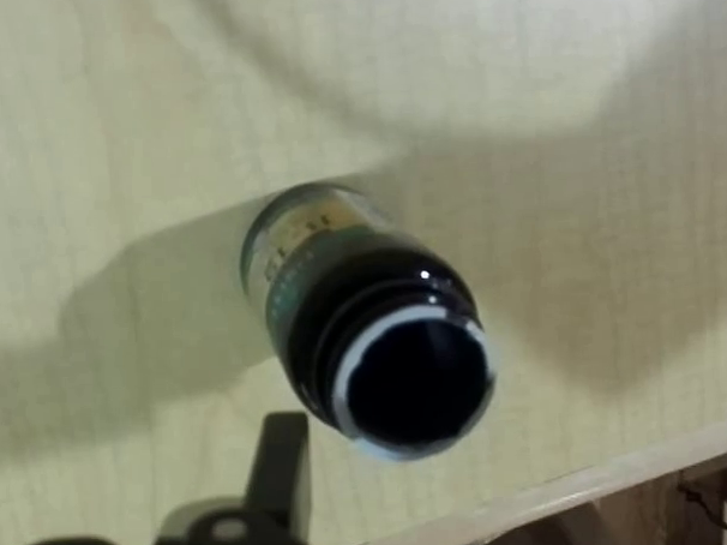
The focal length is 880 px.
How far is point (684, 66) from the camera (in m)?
0.272
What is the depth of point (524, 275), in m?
0.285
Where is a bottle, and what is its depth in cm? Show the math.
Position in the image: (358, 297)
Opposite edges: (301, 400), (424, 247)
Size in the image = √((424 - 301)² + (400 - 247)²) = 196 px
True size ≈ 4.5 cm
Depth = focal length · true size / size in the image = 880 · 4.5 / 196 = 20.2 cm
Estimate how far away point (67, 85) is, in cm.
22.3
